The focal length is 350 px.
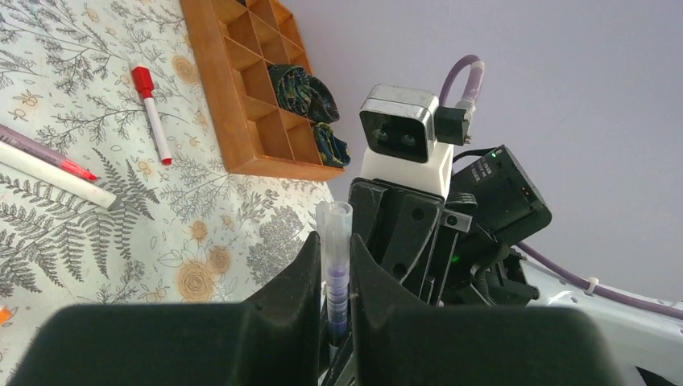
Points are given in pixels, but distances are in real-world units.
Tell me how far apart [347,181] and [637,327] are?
512 millimetres

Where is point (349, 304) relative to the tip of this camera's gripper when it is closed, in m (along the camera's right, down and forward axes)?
(0.005, 0.034, 0.019)

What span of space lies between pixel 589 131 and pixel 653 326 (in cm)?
39.2

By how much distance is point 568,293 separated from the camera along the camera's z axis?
1.005ft

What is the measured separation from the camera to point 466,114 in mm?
194

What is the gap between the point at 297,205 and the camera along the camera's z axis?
1.813ft

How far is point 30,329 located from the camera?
21.7 cm

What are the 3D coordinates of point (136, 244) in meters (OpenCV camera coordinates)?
(-0.179, 0.041, 0.297)

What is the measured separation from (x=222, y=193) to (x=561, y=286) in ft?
1.21

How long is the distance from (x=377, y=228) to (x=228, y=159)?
0.28 meters

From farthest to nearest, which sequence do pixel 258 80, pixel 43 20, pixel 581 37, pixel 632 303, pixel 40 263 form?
pixel 581 37 > pixel 258 80 > pixel 632 303 > pixel 43 20 > pixel 40 263

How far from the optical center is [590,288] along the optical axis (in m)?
0.32

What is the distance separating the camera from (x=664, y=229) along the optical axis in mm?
573

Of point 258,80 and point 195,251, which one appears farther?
point 258,80

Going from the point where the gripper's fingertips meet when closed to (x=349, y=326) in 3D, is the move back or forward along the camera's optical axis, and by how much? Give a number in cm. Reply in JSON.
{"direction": "forward", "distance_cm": 2.7}

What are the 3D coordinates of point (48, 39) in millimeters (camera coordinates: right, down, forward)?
(-250, -134, 291)

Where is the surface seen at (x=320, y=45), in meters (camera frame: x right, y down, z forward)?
(-0.045, -0.304, 0.692)

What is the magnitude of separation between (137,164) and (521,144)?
1.960ft

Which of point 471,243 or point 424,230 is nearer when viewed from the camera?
point 424,230

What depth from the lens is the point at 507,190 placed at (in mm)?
253

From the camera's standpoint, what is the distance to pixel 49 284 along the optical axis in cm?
23.4

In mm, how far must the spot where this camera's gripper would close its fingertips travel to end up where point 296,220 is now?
392

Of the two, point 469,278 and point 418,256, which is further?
point 469,278

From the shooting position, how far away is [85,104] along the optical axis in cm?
30.0

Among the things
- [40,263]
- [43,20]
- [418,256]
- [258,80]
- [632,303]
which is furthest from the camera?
[258,80]

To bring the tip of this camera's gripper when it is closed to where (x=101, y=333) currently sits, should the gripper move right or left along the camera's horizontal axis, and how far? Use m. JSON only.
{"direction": "left", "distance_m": 0.021}

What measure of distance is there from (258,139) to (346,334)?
1.281 feet
